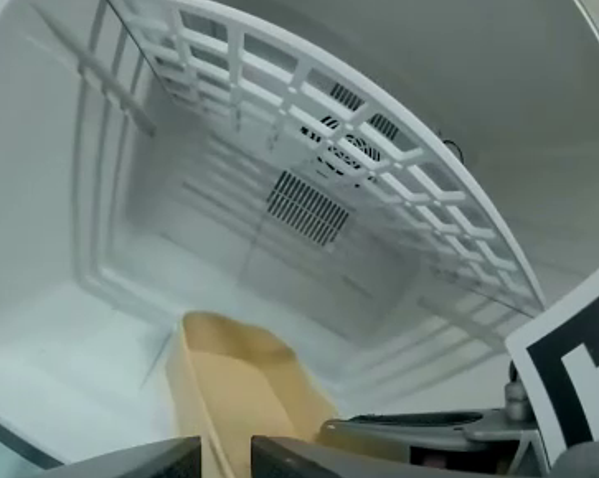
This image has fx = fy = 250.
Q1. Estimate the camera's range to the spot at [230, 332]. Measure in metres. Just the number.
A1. 0.189

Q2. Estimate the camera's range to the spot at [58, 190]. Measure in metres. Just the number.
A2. 0.120

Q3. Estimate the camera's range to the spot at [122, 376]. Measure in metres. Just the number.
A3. 0.135

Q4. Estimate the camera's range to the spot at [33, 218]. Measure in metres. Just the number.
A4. 0.105

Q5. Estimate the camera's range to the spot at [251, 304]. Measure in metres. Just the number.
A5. 0.280

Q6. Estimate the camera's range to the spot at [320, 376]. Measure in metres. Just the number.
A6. 0.308

